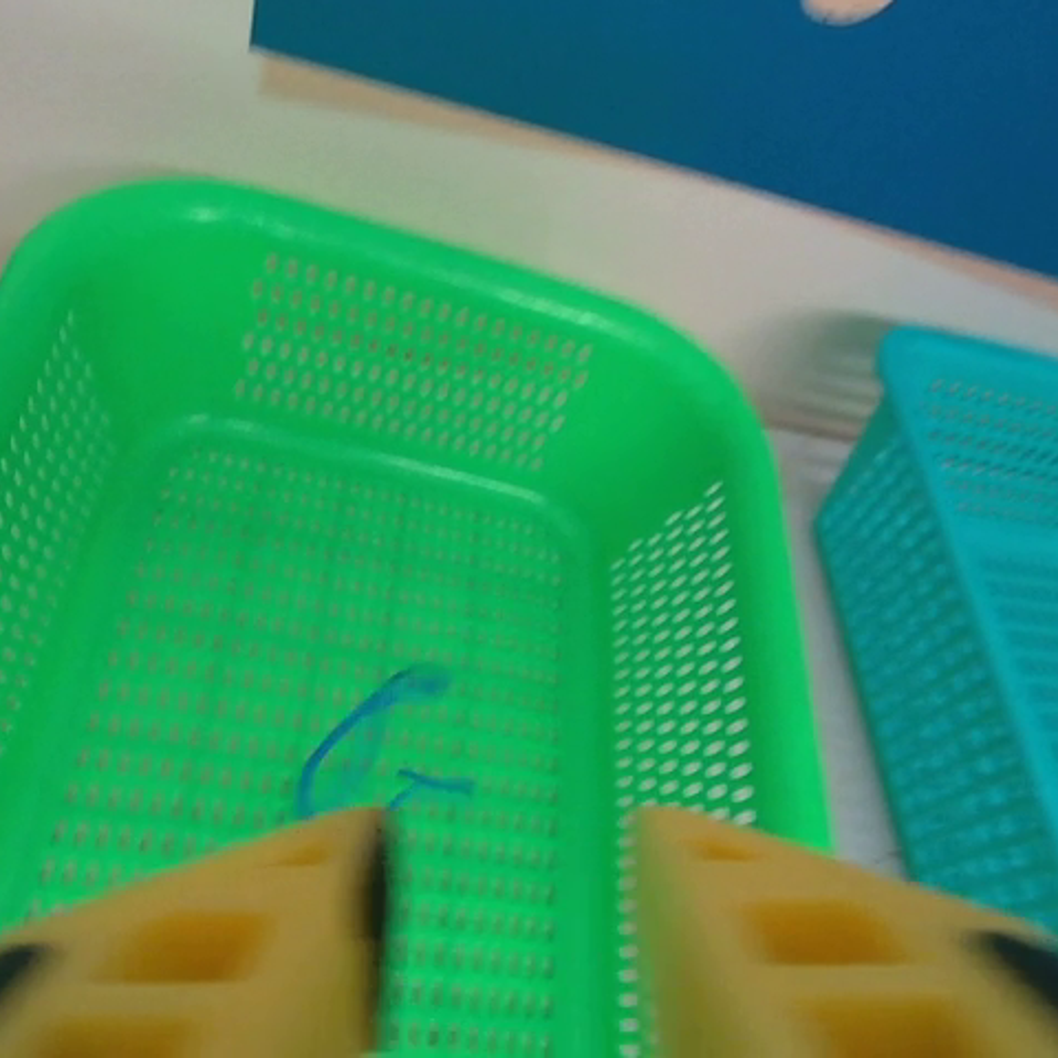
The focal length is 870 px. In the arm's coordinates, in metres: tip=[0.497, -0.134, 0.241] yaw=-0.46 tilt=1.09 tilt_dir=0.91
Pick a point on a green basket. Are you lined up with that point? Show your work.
Green basket: at (258, 452)
Going straight down, the gripper lands at: (264, 1024)
Offset right in the image ≈ -0.032 m
Offset up in the image ≈ 0.204 m
Image right, in the arm's axes = (cos(yaw), sin(yaw)) = (cos(-0.46), sin(-0.46)) = (0.896, -0.444)
Image up, in the arm's axes = (-sin(yaw), cos(yaw)) = (0.444, 0.896)
Move = offset right · image right + offset up · image up = -0.032 · (0.896, -0.444) + 0.204 · (0.444, 0.896) = (0.062, 0.197) m
Target = tip + move = (0.497, -0.134) + (0.062, 0.197) = (0.559, 0.063) m
Distance to move = √(0.062² + 0.197²) = 0.207 m
Lined up (within 0.02 m)? 0.207 ≥ 0.02, so no
